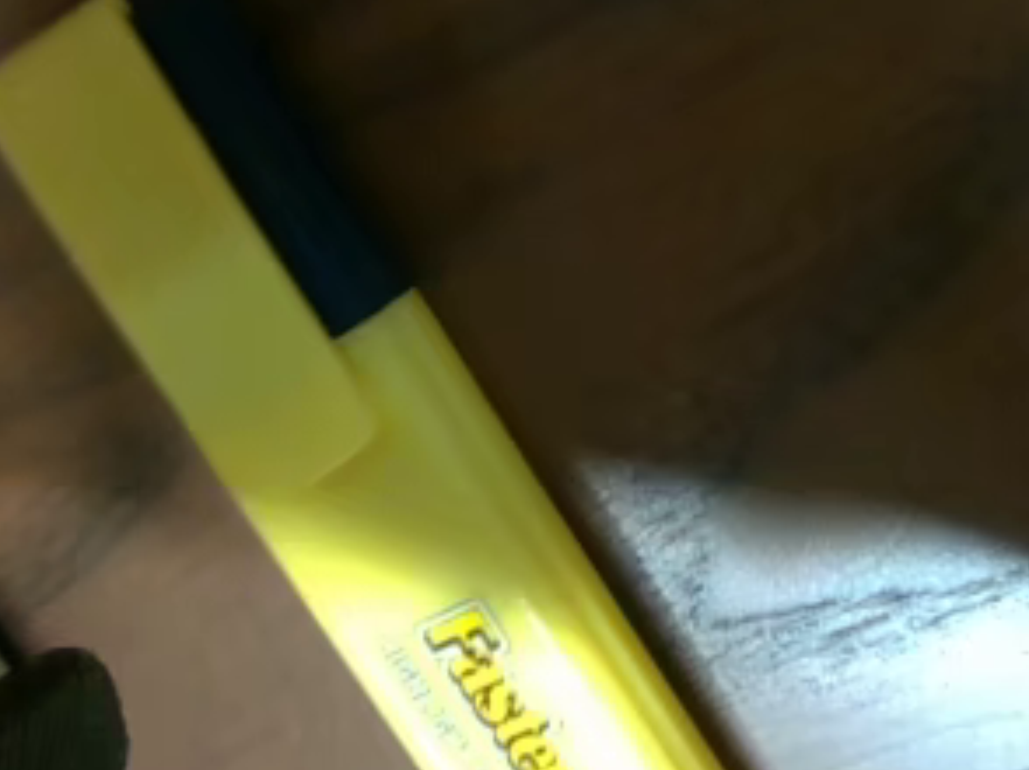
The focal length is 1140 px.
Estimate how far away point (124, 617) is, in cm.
12.4
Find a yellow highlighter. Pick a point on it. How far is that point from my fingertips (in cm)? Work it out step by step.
Where the fingertips would meet: at (624, 745), depth ≈ 9.5 cm
Yellow highlighter: at (267, 313), depth ≈ 9.4 cm
Ahead = object depth - fingertip depth = 9.4 - 9.5 = -0.1 cm
Right of the fingertips ≈ -2.9 cm
Down from the fingertips ≈ -3.6 cm
Distance = √(ahead² + right² + down²) = √((-0.1)² + (-2.9)² + (-3.6)²) = 4.6 cm
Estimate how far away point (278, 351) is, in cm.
9.5
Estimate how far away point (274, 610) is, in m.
0.121
